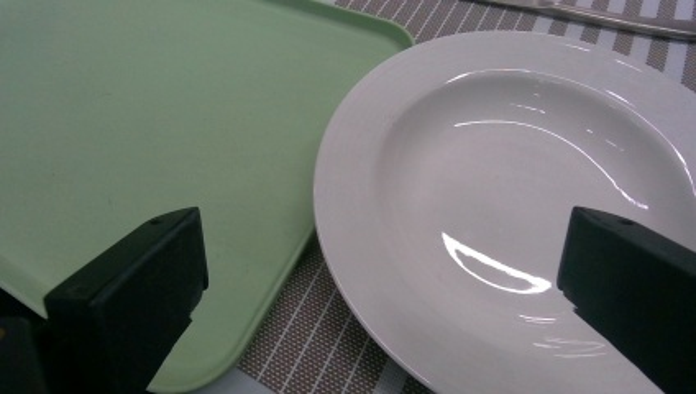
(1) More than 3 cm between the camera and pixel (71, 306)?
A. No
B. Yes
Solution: B
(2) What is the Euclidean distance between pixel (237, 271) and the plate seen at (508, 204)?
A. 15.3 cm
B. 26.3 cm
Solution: A
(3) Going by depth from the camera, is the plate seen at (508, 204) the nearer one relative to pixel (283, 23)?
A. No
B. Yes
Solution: B
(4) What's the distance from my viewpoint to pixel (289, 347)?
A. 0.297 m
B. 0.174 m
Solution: B
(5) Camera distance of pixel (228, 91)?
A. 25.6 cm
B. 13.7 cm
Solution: A
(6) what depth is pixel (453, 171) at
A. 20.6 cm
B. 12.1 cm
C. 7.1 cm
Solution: A
